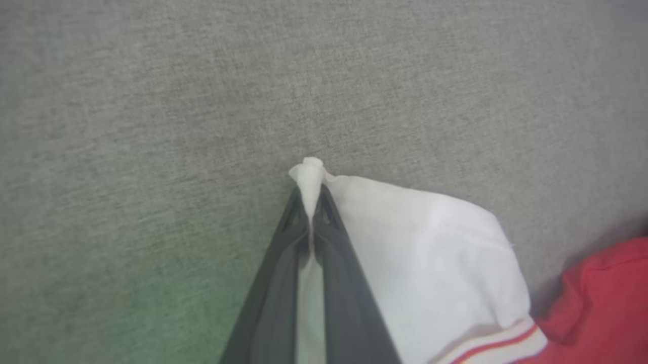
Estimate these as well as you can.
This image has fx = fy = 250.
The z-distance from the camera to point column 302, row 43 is 111 mm.
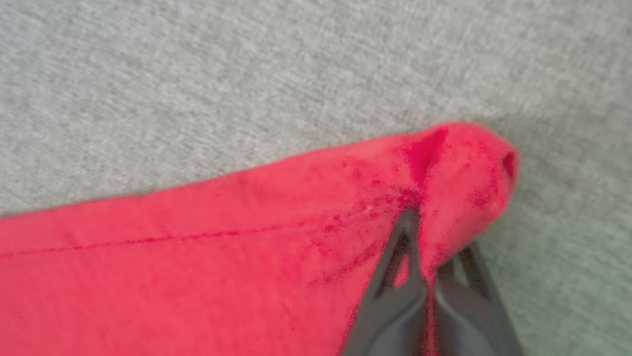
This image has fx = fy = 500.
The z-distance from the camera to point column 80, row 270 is 127 mm.
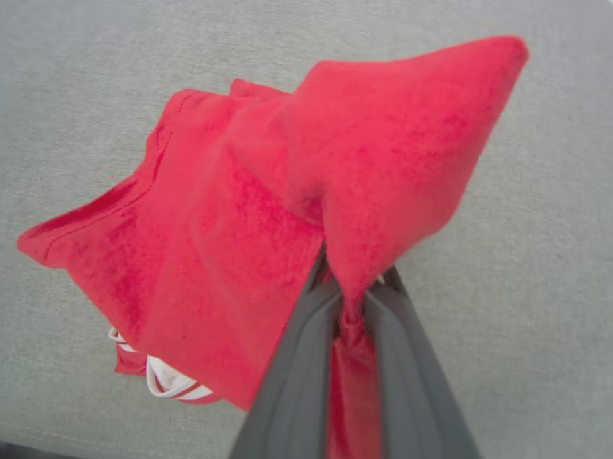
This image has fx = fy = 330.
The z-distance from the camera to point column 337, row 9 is 296 mm.
